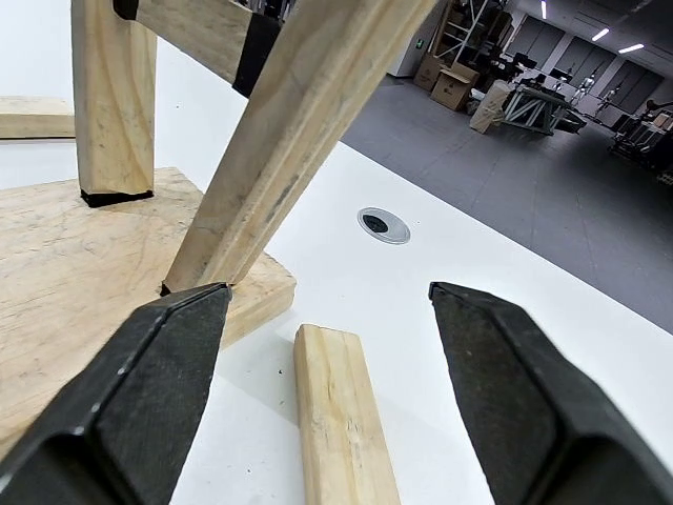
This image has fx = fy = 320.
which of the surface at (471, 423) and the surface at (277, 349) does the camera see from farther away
surface at (277, 349)
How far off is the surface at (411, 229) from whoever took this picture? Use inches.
13.1
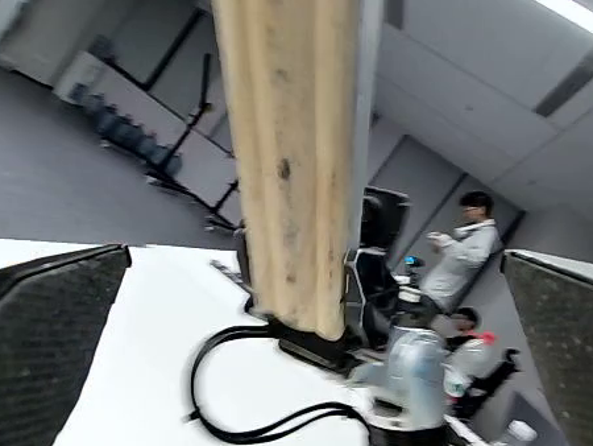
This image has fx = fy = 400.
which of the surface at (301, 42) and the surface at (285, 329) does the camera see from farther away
surface at (285, 329)
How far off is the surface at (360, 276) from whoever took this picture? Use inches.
7.8
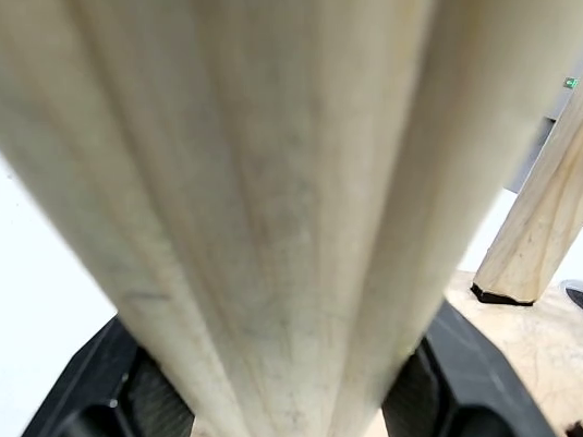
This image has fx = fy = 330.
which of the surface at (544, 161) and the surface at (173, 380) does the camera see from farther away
surface at (544, 161)
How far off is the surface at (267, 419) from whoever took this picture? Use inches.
2.6
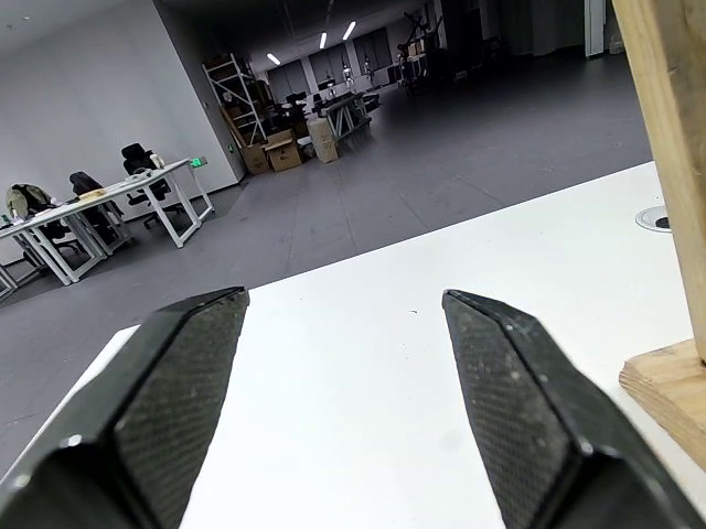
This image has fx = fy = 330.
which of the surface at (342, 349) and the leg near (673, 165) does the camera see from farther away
surface at (342, 349)
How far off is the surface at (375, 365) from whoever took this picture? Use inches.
11.5
